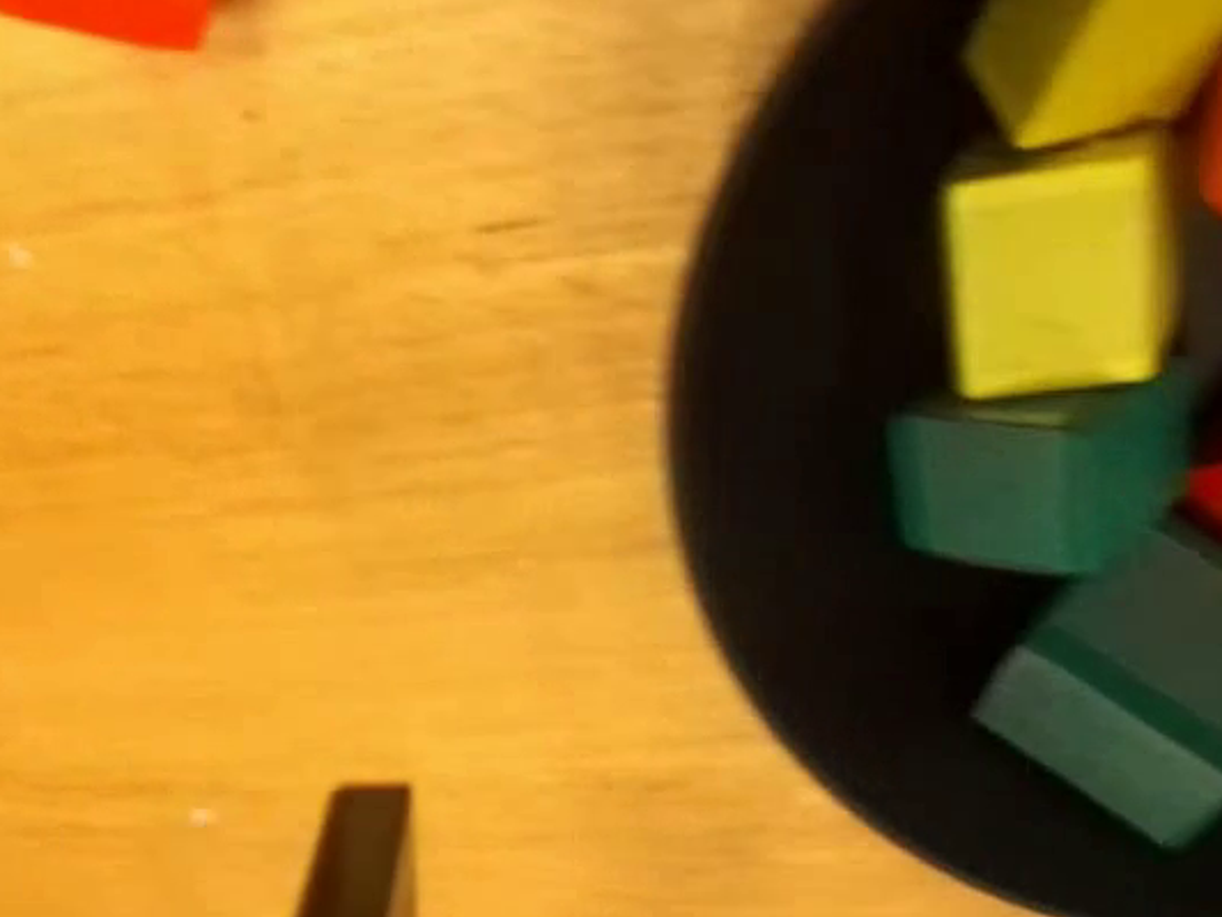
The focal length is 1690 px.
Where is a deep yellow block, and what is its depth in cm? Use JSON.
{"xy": [1060, 219], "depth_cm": 23.9}
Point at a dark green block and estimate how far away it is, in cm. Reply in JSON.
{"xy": [1039, 476], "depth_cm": 25.3}
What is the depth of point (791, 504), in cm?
26.0
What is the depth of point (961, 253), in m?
0.246
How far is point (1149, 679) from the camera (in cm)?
26.0
